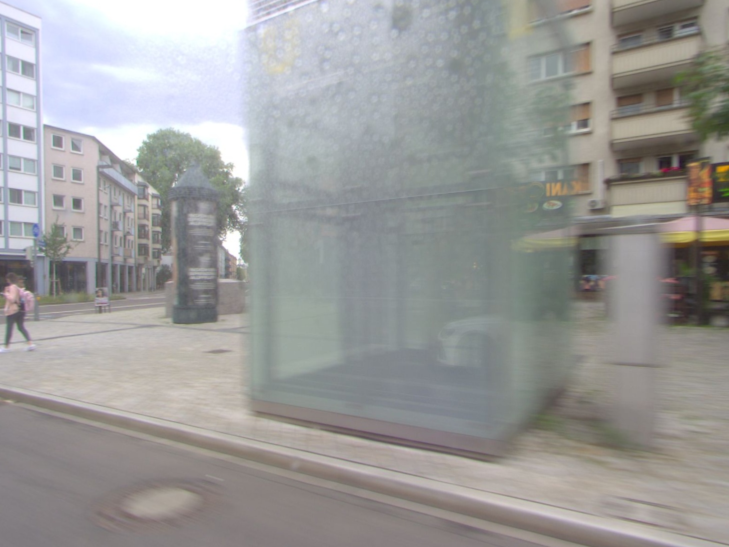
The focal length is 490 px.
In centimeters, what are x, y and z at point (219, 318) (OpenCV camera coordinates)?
(-525, 155, 1777)

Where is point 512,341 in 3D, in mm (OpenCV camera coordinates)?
(1211, 537, 4000)

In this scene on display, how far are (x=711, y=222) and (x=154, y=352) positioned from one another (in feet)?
54.6

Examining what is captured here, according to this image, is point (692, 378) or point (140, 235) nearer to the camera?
point (692, 378)

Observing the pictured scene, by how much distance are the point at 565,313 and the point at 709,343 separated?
4478mm

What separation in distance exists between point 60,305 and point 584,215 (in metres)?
30.0

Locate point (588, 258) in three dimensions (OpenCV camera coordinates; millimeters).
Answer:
(12660, -768, 27680)

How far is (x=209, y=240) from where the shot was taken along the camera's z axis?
16.8m

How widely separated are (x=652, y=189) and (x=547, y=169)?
18.7 meters

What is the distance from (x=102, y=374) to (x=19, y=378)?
3.83ft

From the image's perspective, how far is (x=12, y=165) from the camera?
44.4 meters

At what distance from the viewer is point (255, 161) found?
5.29m

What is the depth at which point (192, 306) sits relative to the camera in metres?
16.4

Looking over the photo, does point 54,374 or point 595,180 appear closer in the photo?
point 54,374

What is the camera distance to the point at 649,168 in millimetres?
22104

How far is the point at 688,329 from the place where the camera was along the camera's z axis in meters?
12.7

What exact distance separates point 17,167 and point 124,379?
4799 centimetres

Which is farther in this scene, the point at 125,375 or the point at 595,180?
the point at 595,180

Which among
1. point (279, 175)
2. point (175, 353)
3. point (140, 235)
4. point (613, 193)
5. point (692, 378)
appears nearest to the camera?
point (279, 175)

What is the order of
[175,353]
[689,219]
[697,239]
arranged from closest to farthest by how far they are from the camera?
[175,353] → [697,239] → [689,219]

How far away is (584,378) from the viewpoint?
7.47 meters

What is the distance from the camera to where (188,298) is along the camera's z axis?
16423 mm

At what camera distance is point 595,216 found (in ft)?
76.3
